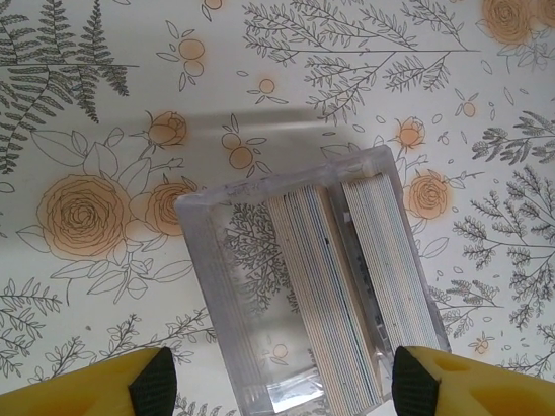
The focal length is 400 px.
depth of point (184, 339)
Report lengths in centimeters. 19.0
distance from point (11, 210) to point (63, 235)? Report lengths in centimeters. 2.4
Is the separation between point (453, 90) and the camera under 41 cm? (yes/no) yes
